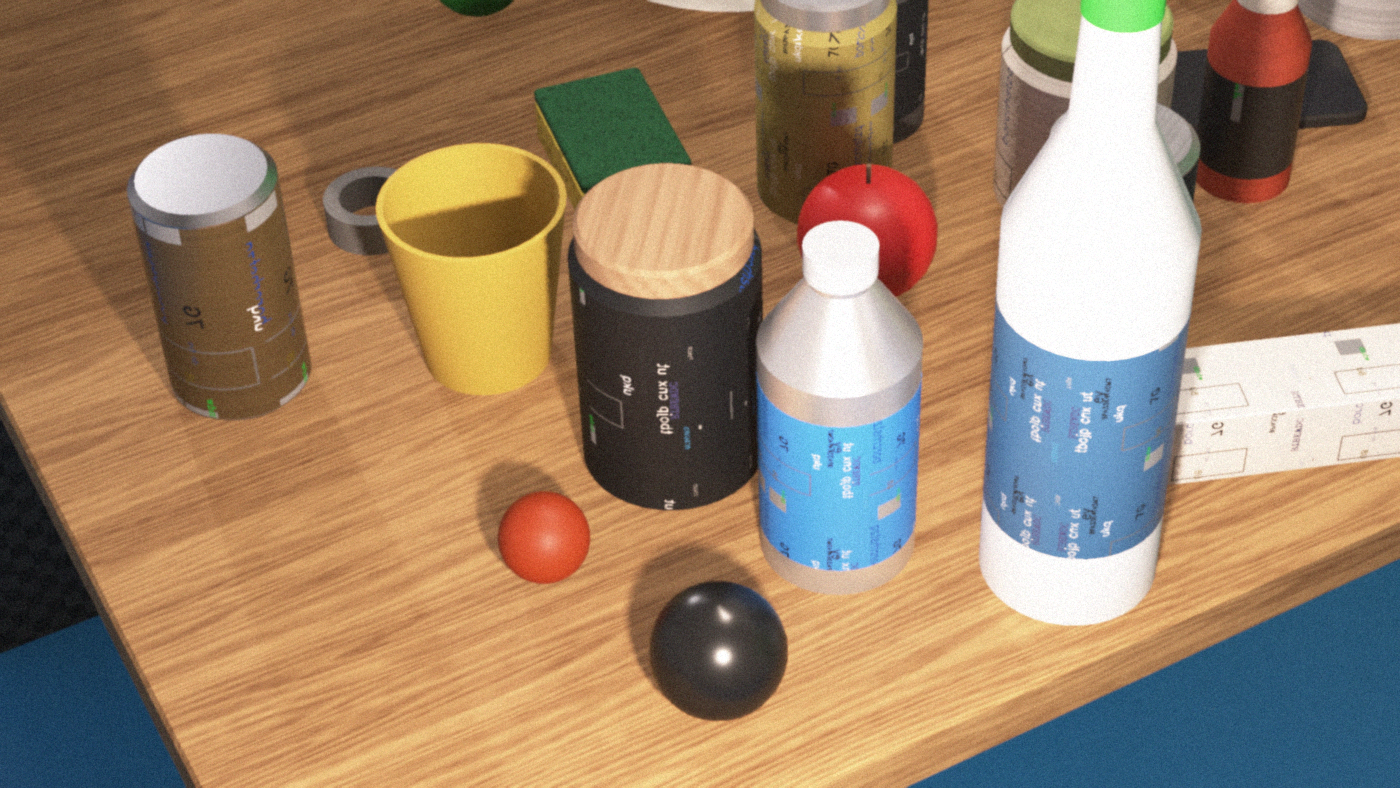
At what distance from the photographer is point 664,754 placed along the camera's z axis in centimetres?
102.5

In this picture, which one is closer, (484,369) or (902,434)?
(902,434)

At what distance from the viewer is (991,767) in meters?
2.086

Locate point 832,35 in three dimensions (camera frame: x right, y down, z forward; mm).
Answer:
(62, -168, 1189)

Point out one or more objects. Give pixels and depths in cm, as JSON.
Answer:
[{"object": "bottle", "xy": [1089, 339], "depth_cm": 96.2}, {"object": "ball", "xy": [544, 537], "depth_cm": 106.9}]

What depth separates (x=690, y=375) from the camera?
1.066 meters

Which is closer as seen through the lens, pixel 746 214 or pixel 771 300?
pixel 746 214

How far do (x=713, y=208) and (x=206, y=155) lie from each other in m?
0.235

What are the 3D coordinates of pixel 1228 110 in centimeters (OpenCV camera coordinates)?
(25.9, -13.9, 124.3)

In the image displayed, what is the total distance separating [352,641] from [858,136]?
355 mm

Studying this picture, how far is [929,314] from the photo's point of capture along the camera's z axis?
1.220 metres

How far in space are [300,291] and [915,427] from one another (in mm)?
352

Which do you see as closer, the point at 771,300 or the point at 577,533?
the point at 577,533

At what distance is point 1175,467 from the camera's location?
1122 mm

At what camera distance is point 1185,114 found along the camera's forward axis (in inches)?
51.87

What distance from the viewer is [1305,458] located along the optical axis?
3.708ft

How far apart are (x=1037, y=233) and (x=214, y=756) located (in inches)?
15.45

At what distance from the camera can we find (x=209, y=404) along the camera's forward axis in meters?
1.168
